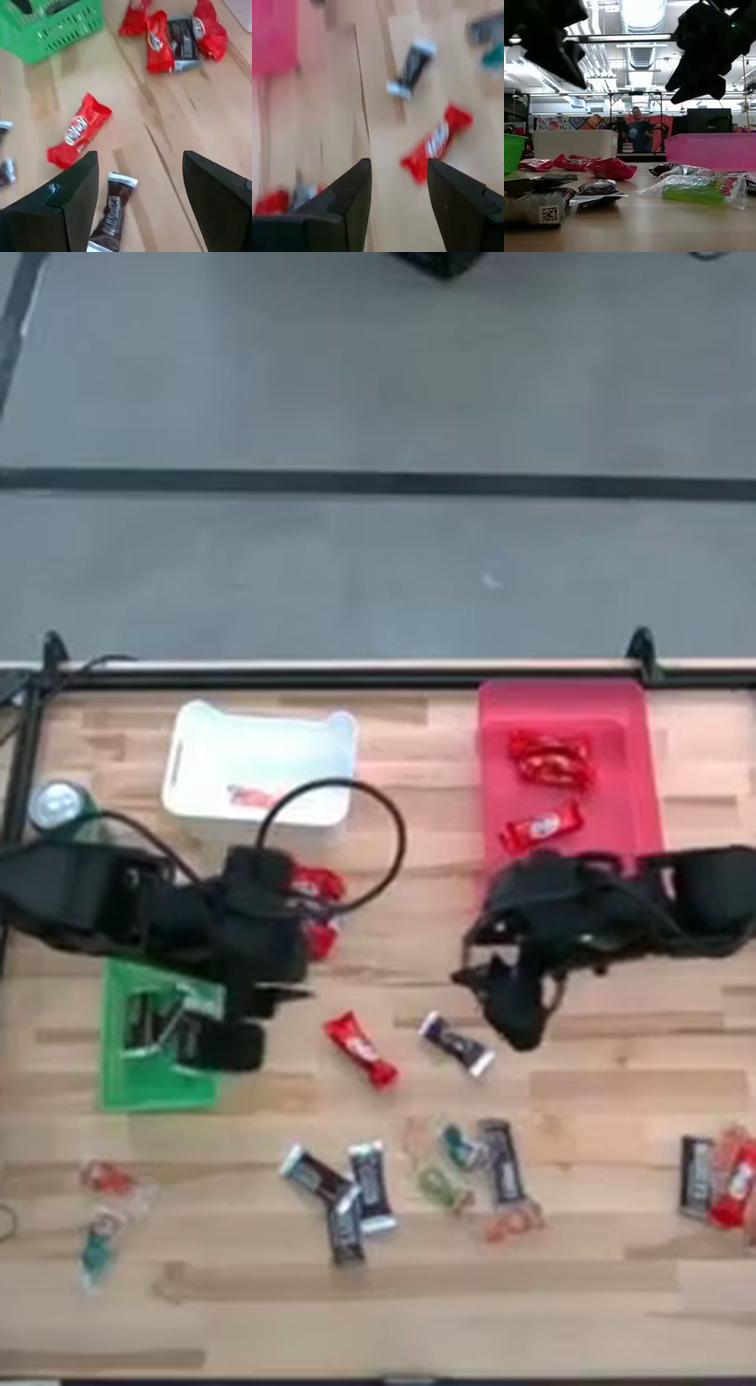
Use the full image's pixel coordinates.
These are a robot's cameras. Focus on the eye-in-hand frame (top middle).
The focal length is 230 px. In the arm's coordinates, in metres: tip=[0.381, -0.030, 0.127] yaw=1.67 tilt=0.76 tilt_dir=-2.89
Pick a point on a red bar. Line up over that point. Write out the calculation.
Red bar: pixel (438, 140)
Going straight down, the gripper lands at: (408, 196)
Error right in the picture: about 0.031 m
Error up in the picture: about 0.049 m
Picture right, in the arm's axes = (cos(yaw), sin(yaw)) = (cos(1.67), sin(1.67)) = (-0.099, 0.995)
Picture up, in the arm's axes = (-sin(yaw), cos(yaw)) = (-0.995, -0.099)
Move = error right * picture right + error up * picture up = 0.031 * (-0.099, 0.995) + 0.049 * (-0.995, -0.099) = (-0.052, 0.026) m
Goal = tip + move = (0.381, -0.030) + (-0.052, 0.026) = (0.329, -0.004) m
Distance to move = sqrt((-0.052)^2 + 0.026^2) = 0.058 m
Lined up to begin with (within 0.02 m)? 0.058 >= 0.02, so no
